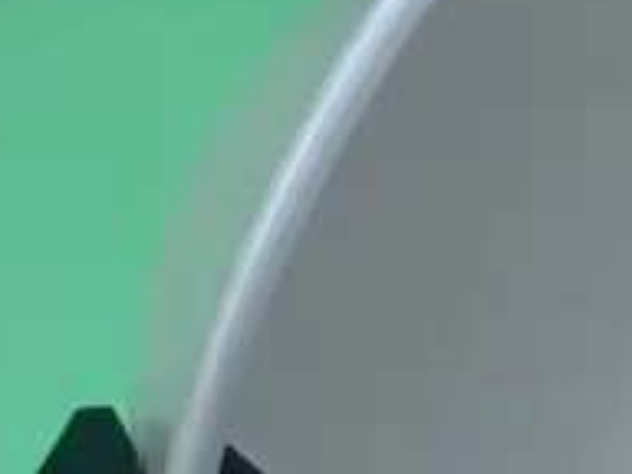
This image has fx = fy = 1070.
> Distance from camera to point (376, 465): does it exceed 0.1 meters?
Yes
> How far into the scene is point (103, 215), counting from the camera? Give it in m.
0.282
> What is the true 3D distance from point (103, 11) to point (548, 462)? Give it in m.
0.163
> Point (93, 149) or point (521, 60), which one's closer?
point (521, 60)
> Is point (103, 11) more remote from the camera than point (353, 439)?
Yes
